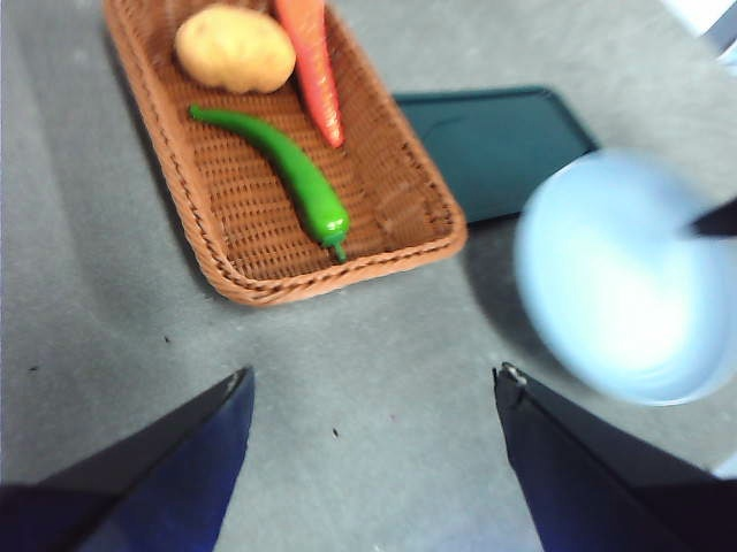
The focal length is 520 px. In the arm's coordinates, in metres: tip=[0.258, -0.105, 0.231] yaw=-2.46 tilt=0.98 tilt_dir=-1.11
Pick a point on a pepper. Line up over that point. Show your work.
Pepper: at (282, 161)
Spot straight below the gripper: (259, 535)
Offset right in the picture ~ -0.017 m, ignoring height (the point only appears right of the landing spot because of the viewpoint)
Offset up in the picture ~ 0.248 m
Picture right, in the arm's axes = (cos(yaw), sin(yaw)) = (cos(-2.46), sin(-2.46)) = (-0.777, -0.630)
Picture up, in the arm's axes = (-sin(yaw), cos(yaw)) = (0.630, -0.777)
Move = offset right * picture right + offset up * picture up = -0.017 * (-0.777, -0.630) + 0.248 * (0.630, -0.777) = (0.169, -0.182) m
New position = tip + move = (0.258, -0.105) + (0.169, -0.182) = (0.427, -0.287) m
Distance to move = sqrt(0.169**2 + (-0.182)**2) = 0.248 m
Lined up before moving (within 0.02 m)? 0.248 >= 0.02, so no
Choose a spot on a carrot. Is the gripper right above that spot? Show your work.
Carrot: at (313, 69)
Spot straight below the gripper: (259, 535)
Offset right in the picture ~ -0.003 m
Offset up in the picture ~ 0.342 m
Picture right, in the arm's axes = (cos(yaw), sin(yaw)) = (cos(-2.46), sin(-2.46)) = (-0.777, -0.630)
Picture up, in the arm's axes = (-sin(yaw), cos(yaw)) = (0.630, -0.777)
Move = offset right * picture right + offset up * picture up = -0.003 * (-0.777, -0.630) + 0.342 * (0.630, -0.777) = (0.218, -0.264) m
New position = tip + move = (0.258, -0.105) + (0.218, -0.264) = (0.476, -0.369) m
Distance to move = sqrt(0.218**2 + (-0.264)**2) = 0.342 m
Lined up (within 0.02 m)? 0.342 >= 0.02, so no
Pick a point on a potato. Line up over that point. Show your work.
Potato: at (236, 48)
Spot straight below the gripper: (259, 535)
Offset right in the picture ~ -0.064 m
Offset up in the picture ~ 0.324 m
Picture right, in the arm's axes = (cos(yaw), sin(yaw)) = (cos(-2.46), sin(-2.46)) = (-0.777, -0.630)
Picture up, in the arm's axes = (-sin(yaw), cos(yaw)) = (0.630, -0.777)
Move = offset right * picture right + offset up * picture up = -0.064 * (-0.777, -0.630) + 0.324 * (0.630, -0.777) = (0.254, -0.211) m
New position = tip + move = (0.258, -0.105) + (0.254, -0.211) = (0.512, -0.316) m
Distance to move = sqrt(0.254**2 + (-0.211)**2) = 0.330 m
Lined up before moving (within 0.02 m)? 0.330 >= 0.02, so no
